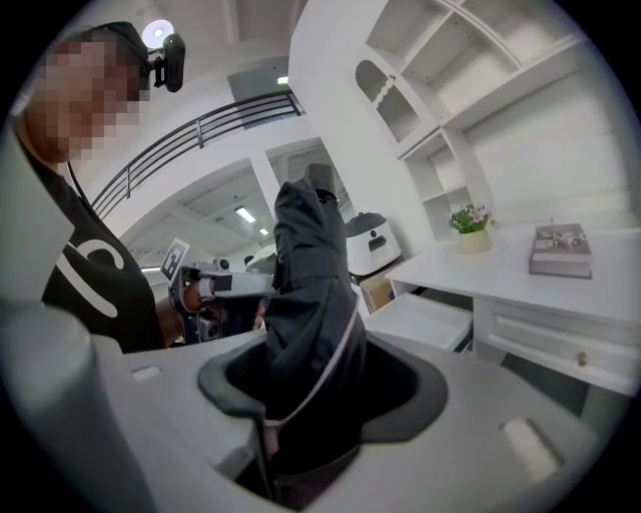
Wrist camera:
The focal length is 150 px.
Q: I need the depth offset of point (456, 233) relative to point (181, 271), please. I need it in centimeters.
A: ~54.5 centimeters
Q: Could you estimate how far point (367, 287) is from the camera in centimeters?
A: ~83.1 centimeters
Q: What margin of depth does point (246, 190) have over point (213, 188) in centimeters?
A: ~58.0 centimeters
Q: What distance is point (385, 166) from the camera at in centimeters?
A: ~110.0 centimeters
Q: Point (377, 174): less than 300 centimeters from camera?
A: yes
